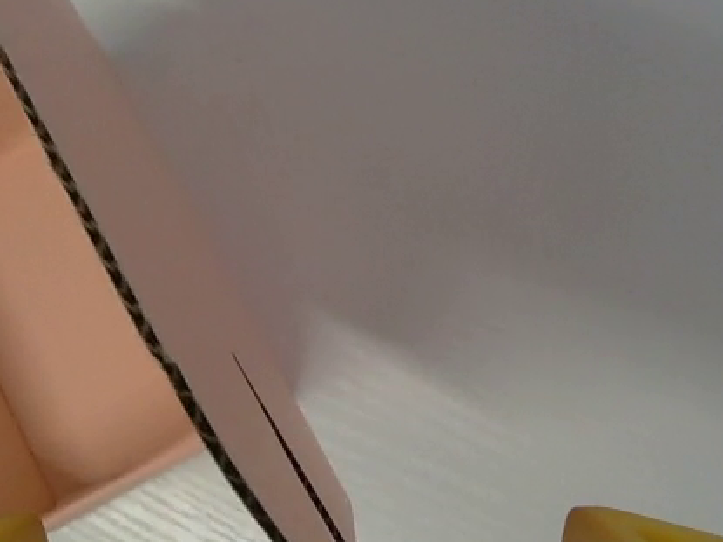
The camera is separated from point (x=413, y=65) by 23.8 centimetres.
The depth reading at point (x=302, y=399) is 23.4 centimetres.
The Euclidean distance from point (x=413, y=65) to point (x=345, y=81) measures 2.4 centimetres.
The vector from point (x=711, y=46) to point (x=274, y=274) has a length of 15.8 centimetres.
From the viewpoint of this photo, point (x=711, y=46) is 22.5 centimetres away.
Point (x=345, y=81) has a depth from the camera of 24.1 centimetres.
